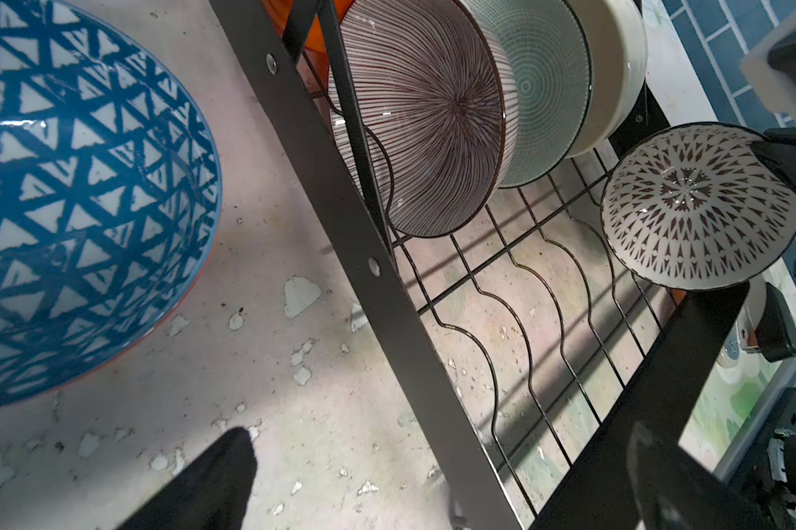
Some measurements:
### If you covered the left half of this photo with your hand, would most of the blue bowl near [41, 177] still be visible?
No.

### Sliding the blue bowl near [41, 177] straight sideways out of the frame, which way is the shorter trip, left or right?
Left.

